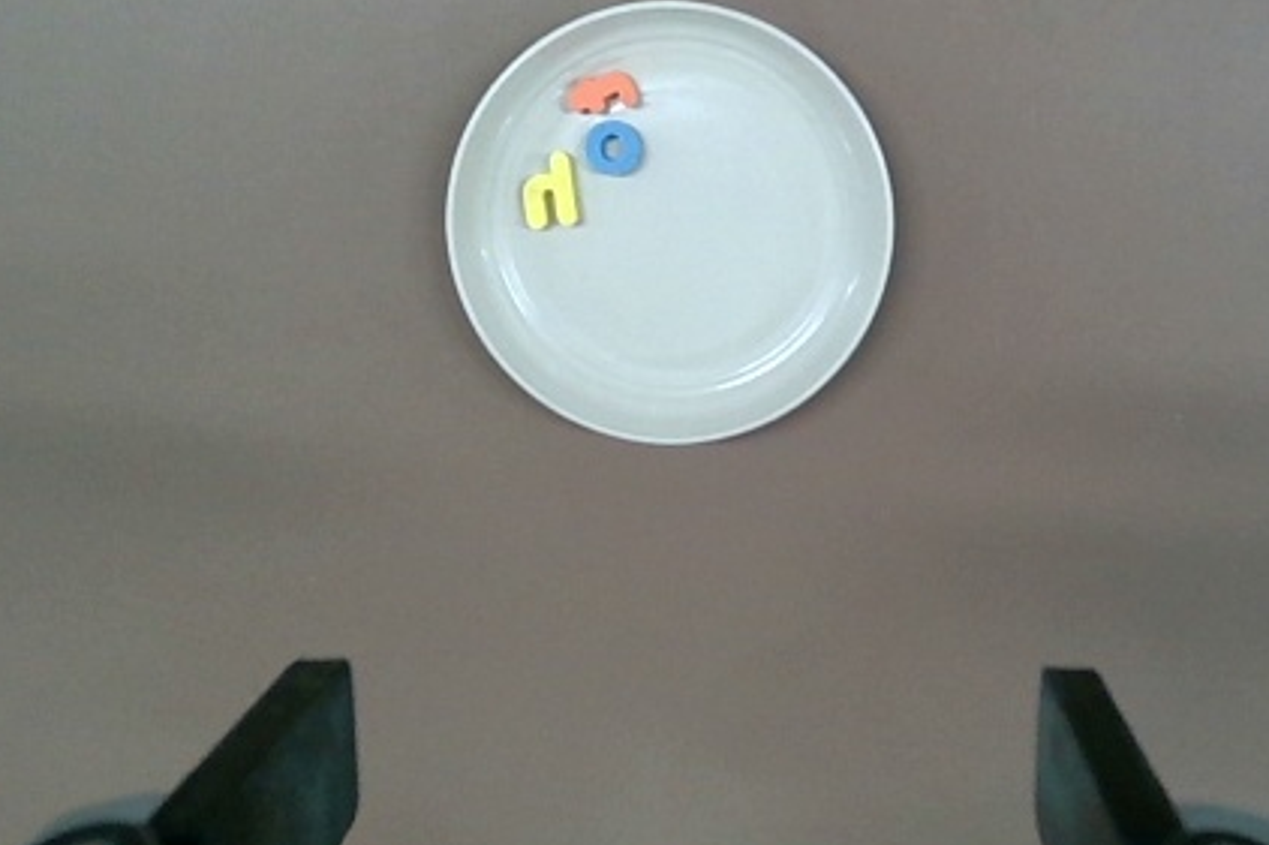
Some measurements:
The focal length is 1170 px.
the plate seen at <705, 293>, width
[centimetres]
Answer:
19.8 centimetres
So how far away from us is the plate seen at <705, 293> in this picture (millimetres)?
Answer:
543 millimetres
